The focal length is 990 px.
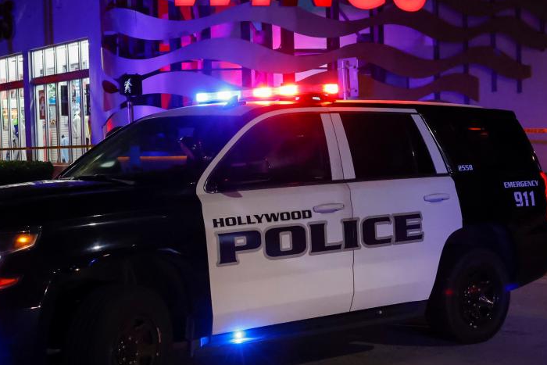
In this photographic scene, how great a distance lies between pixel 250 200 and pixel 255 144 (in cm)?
48

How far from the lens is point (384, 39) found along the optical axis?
82.1 feet

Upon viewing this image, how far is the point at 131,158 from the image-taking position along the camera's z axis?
23.7ft

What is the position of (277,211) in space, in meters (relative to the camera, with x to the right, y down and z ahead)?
(0.02, 0.19, 6.64)

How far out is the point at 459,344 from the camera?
7.93 meters

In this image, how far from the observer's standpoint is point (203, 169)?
21.3ft

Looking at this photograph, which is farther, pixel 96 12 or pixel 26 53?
pixel 26 53

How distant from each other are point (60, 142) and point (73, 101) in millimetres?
1866

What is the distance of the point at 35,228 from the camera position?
580cm

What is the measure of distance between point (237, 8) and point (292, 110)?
17.3 metres

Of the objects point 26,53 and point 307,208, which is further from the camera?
point 26,53

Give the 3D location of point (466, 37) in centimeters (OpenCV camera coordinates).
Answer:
(502, -378, 2549)

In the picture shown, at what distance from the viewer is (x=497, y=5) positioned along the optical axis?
26.2 m

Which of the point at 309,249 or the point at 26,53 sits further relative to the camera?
the point at 26,53

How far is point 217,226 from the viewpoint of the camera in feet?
21.0

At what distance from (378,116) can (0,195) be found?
115 inches

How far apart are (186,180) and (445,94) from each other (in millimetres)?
19802

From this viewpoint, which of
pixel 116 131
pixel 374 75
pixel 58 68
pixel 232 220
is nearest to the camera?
pixel 232 220

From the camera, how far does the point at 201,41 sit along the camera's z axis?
79.8 feet

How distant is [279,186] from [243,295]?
0.79 m

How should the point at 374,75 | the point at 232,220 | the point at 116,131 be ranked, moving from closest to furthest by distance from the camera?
the point at 232,220, the point at 116,131, the point at 374,75

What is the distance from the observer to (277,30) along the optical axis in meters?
25.4

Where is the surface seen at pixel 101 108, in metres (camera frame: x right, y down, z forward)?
(-4.55, -1.97, 26.21)
